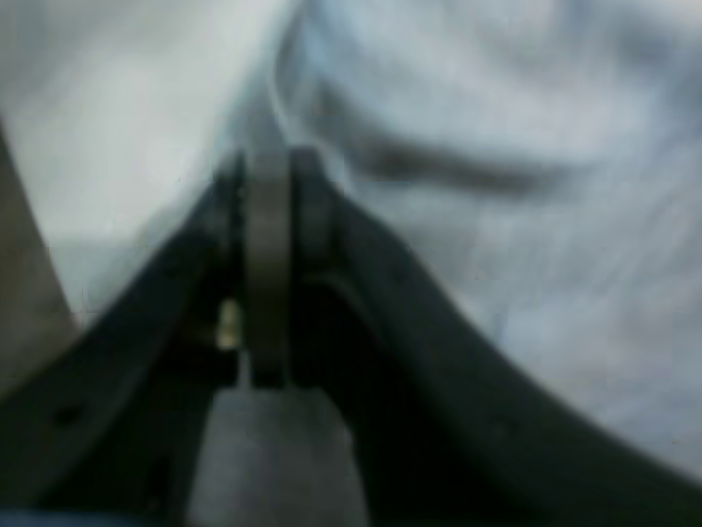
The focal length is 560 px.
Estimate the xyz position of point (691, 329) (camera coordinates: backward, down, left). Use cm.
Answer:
(-15.4, 1.6, -8.4)

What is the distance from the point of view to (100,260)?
199 millimetres

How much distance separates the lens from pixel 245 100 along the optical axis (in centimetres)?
19.8

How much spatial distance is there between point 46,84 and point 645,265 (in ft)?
0.760

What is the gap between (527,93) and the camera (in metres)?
0.174

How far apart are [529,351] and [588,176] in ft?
0.169

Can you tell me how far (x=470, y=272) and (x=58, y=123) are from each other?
174mm

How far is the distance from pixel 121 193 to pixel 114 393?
0.161 metres

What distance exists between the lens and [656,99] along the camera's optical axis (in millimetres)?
165

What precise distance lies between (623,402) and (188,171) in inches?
5.94

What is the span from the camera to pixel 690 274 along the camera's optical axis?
0.156m

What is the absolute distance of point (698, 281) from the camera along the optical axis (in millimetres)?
155

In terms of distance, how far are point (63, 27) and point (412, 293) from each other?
0.754 feet

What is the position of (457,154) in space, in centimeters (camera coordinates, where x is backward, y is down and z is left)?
(-17.5, -3.4, -3.2)

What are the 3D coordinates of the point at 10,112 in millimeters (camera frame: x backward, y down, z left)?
(-227, -66, 150)

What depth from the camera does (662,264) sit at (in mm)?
158

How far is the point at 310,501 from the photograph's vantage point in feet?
0.523

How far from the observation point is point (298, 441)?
0.534 ft
